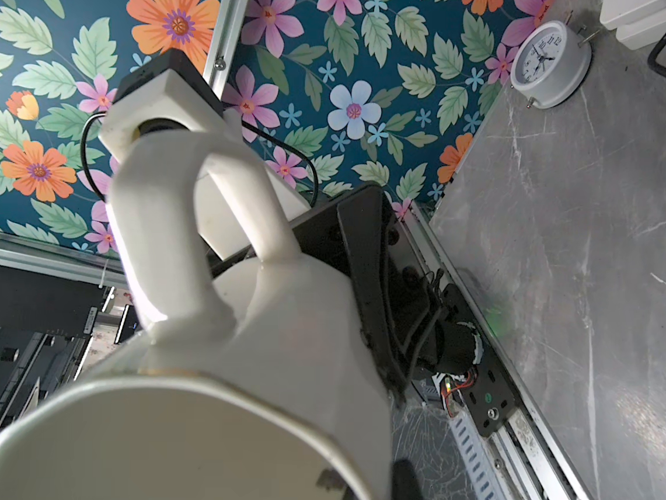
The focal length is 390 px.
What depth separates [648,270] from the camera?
0.327m

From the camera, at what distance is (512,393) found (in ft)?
1.393

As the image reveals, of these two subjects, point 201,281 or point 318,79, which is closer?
point 201,281

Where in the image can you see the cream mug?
(182, 488)

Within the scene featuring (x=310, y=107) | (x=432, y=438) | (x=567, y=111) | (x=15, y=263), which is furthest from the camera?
(x=15, y=263)

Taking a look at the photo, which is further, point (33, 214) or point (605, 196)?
point (33, 214)

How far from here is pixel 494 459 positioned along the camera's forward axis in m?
0.431

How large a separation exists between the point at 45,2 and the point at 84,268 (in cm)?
36.4

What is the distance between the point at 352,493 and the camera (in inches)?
2.80

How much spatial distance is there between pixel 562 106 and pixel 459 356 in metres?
0.319

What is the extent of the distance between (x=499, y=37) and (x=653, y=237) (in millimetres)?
419

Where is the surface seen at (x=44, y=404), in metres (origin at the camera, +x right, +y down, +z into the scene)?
(-0.055, 0.028, 0.082)

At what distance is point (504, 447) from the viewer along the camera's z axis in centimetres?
42.4

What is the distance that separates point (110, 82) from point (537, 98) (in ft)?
1.883

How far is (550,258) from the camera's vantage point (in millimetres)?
429

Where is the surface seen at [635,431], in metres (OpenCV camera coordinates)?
(0.261, 0.148, 0.308)

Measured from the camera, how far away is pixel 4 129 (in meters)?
0.607

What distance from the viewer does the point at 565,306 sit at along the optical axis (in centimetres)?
39.8
